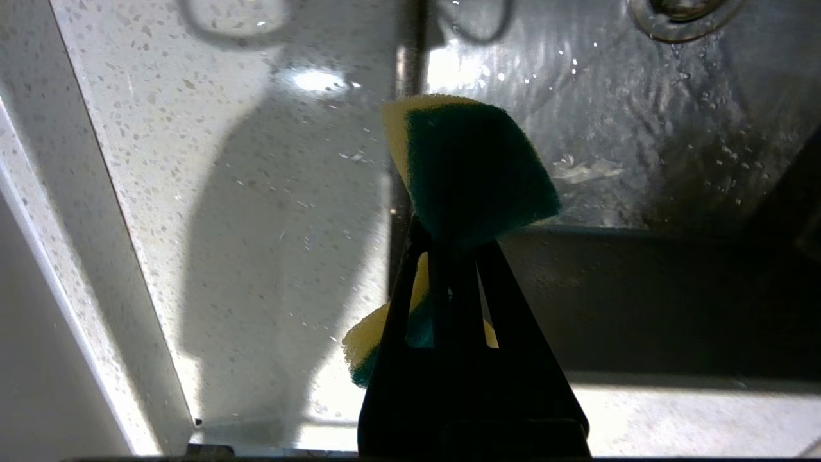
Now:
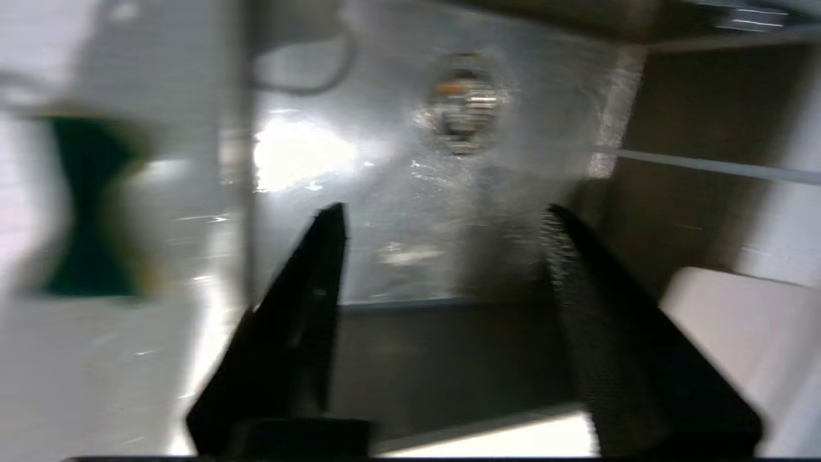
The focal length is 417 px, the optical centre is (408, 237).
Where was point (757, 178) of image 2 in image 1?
out of view
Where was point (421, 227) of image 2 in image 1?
[607, 137]
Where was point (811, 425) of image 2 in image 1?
out of view
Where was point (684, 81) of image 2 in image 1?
out of view
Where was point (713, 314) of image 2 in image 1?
out of view
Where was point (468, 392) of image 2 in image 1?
[643, 336]
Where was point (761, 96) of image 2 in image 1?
out of view
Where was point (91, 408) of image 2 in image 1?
[264, 274]
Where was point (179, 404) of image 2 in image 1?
[338, 285]
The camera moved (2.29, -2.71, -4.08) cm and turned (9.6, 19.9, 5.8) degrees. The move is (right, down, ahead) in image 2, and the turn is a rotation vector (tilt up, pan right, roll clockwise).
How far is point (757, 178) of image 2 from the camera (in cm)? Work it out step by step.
In image 1: out of view, so can't triangulate
Depth by eye ~ 42.3 cm
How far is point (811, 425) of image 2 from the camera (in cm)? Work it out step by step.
In image 1: out of view, so can't triangulate
Depth by eye ~ 52.9 cm
